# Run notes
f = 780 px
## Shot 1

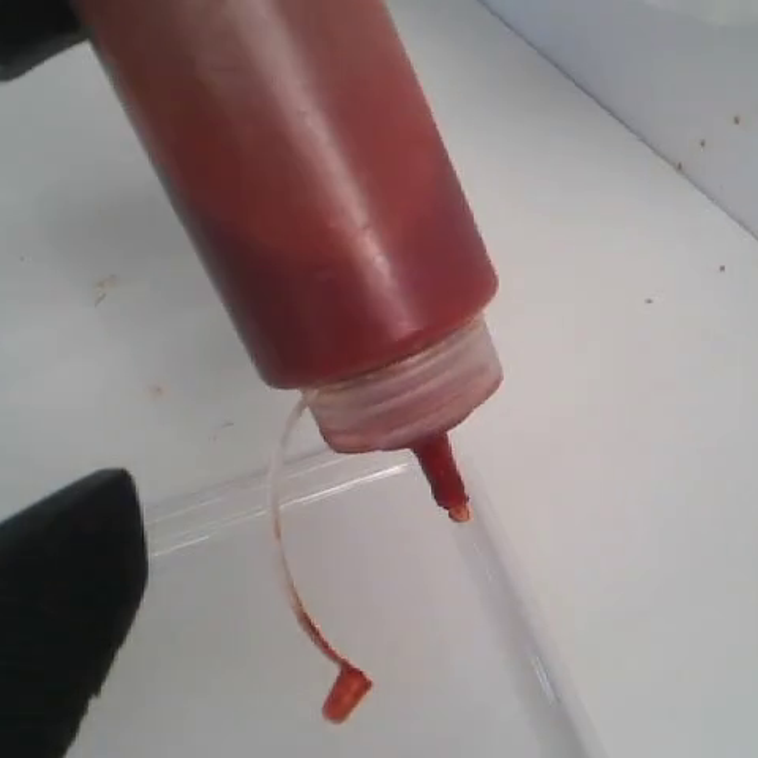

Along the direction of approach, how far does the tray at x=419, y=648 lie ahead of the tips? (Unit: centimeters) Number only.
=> 15.0
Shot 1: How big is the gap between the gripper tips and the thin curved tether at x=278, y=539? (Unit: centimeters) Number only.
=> 23.0
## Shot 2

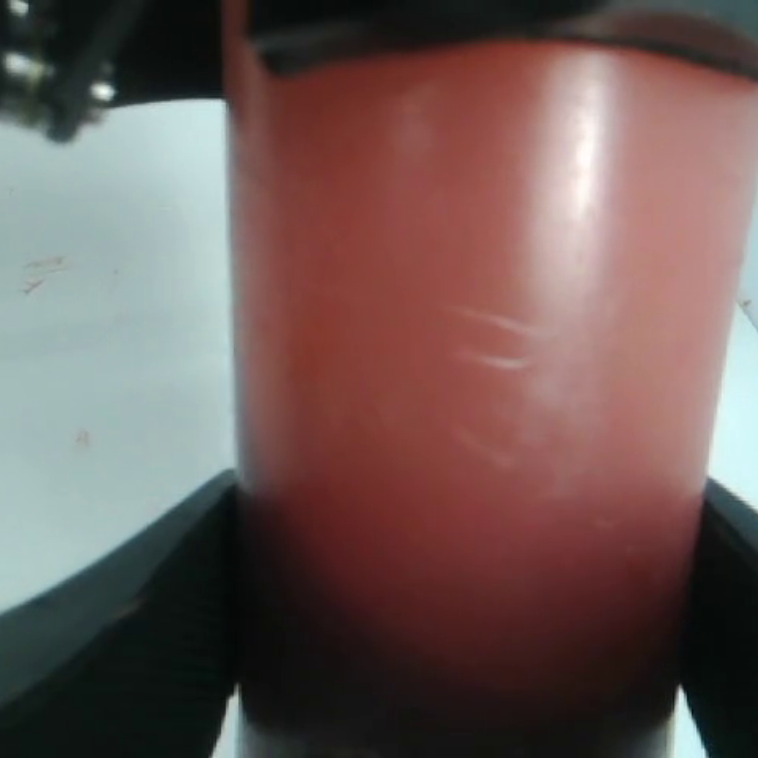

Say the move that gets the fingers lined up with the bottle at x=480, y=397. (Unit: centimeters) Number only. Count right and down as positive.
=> (+0.1, -4.2)
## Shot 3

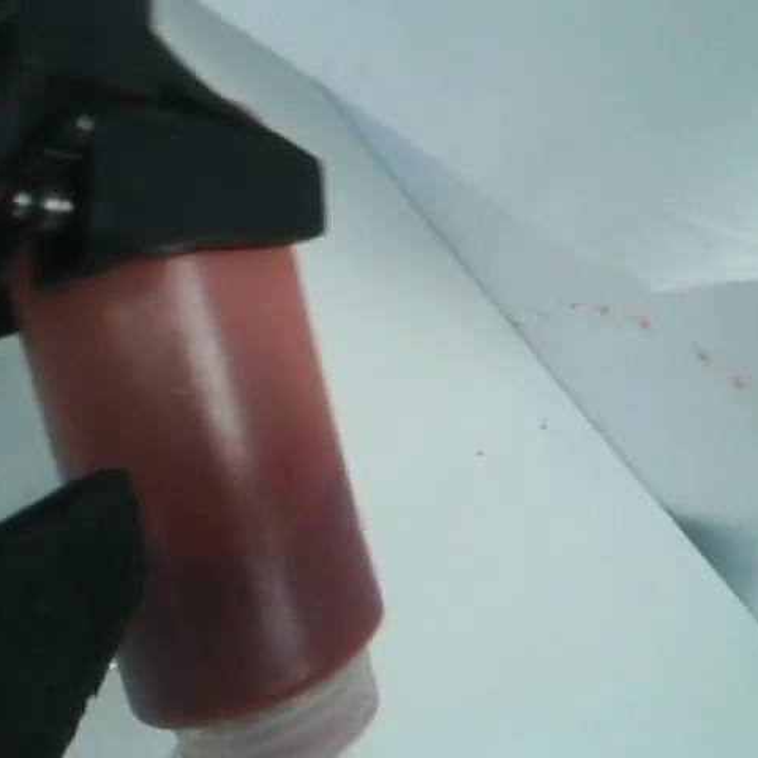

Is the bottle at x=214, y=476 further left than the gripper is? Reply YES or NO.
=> YES
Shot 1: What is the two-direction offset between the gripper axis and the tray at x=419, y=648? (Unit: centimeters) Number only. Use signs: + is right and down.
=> (-1.1, +14.9)
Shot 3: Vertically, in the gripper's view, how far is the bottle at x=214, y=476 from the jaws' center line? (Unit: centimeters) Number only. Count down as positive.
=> -1.1
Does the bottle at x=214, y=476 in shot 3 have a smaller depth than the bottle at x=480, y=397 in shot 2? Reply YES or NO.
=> NO
